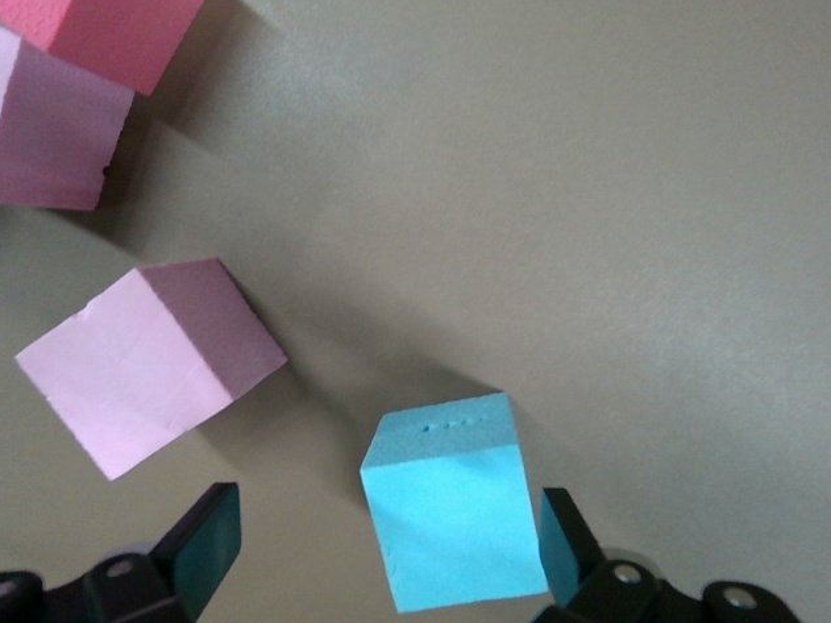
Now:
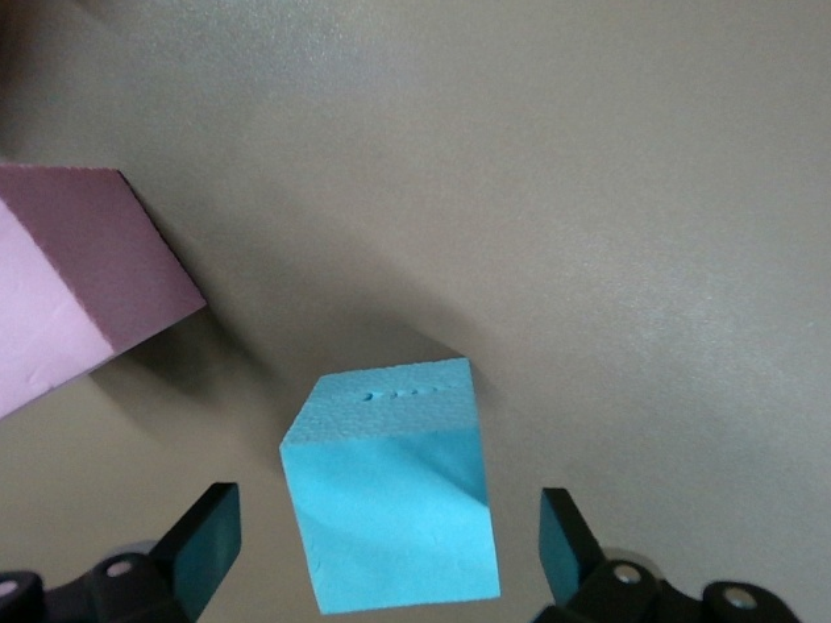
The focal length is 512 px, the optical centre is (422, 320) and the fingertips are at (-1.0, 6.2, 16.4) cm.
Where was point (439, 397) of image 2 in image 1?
[484, 424]
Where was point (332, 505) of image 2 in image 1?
[403, 517]
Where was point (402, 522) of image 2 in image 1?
[460, 529]
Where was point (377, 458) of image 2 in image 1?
[438, 476]
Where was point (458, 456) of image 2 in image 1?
[504, 472]
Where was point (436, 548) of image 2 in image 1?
[491, 550]
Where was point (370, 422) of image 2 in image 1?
[430, 447]
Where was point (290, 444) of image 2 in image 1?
[368, 467]
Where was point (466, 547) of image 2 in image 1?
[516, 548]
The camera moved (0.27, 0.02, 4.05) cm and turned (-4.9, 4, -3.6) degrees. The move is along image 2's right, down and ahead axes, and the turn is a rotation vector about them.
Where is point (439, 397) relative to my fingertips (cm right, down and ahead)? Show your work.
Match in image 1: (484, 424)
Lens distortion: small, but the point shifts too little to triangulate reliably
Depth by eye ≈ 16.7 cm
Right of the camera = (x - centre x) × depth / focal length = (439 - 422) × 16.7 / 512 = 0.6 cm
Down from the camera = (y - centre y) × depth / focal length = (397 - 320) × 16.7 / 512 = 2.5 cm
From the fingertips = (right, down, depth) - fingertips = (0.6, 2.5, 16.7) - (-1.0, 6.2, 16.4) = (1.6, -3.7, 0.3) cm
Between the fingers? no
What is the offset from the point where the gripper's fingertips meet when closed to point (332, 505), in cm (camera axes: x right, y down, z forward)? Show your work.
Match in image 1: (403, 517)
Lens distortion: small
Without the rotation = (403, 517) rotated by (4.9, -4, 3.6) degrees = (357, 467)
Disparity in y = 467 - 505 = -38 px
Pixels from centre = 467 - 320 = 147 px
Depth = (focal length × move down - pixels from centre × move ahead) / disparity = (512 × 0.02 - 147 × 4.05) / (-38) = (10.24 - 595.35) / (-38) = -585.11 / (-38) = 15.4 cm
Right of the camera = (x - centre x) × depth / focal length = (332 - 422) × 15.4 / 512 = -2.7 cm
Down from the camera = (y - centre y) × depth / focal length = (505 - 320) × 15.4 / 512 = 5.6 cm
From the fingertips = (right, down, depth) - fingertips = (-2.7, 5.6, 15.4) - (-1.0, 6.2, 16.4) = (-1.7, -0.6, -1.0) cm
Between the fingers? yes
